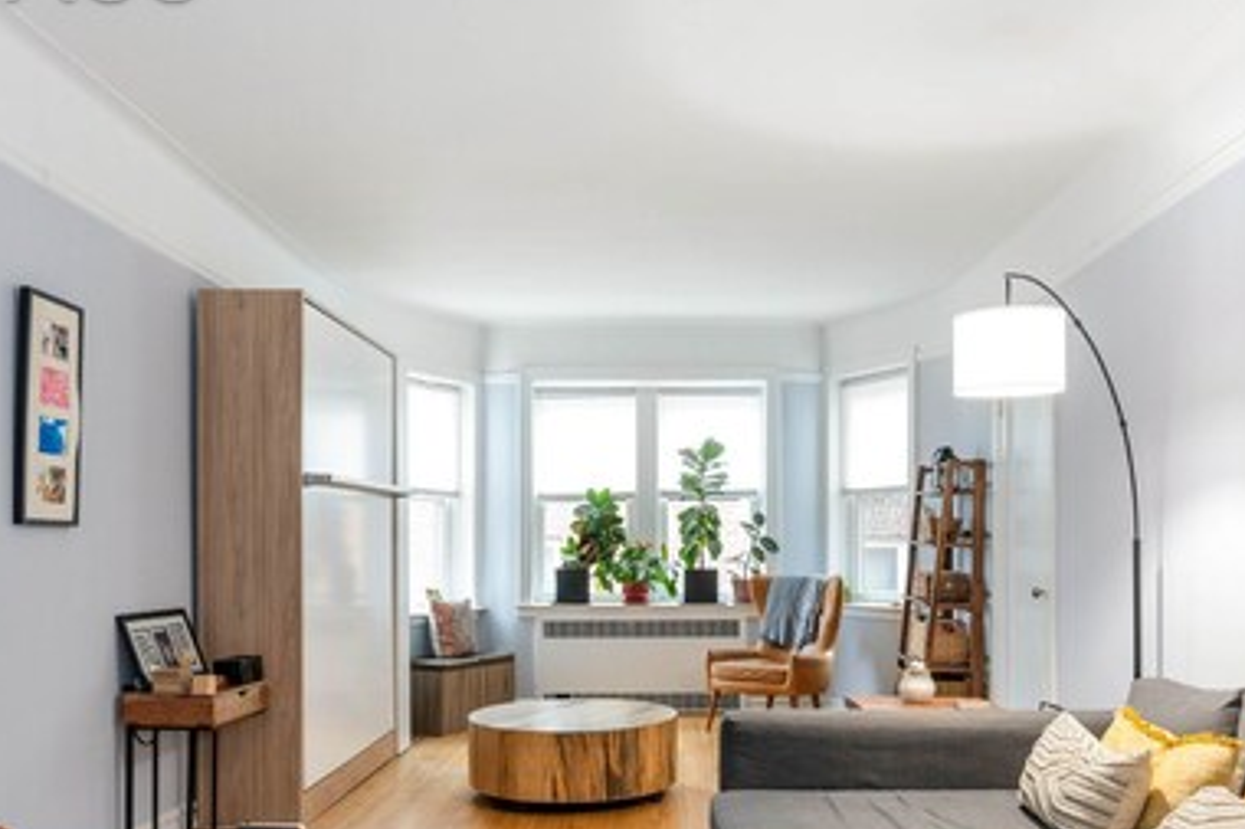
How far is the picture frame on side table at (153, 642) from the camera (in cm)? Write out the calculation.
Edge pixels: (129, 612), (149, 686)
True size: about 29.4 cm
Size in the image = sqrt((149 - 129)^2 + (686 - 612)^2) = 77 px
Focal length: about 1100 px
Distance from the camera = focal length * true size / size in the image = 1100 * 29.4 / 77 = 420.0 cm
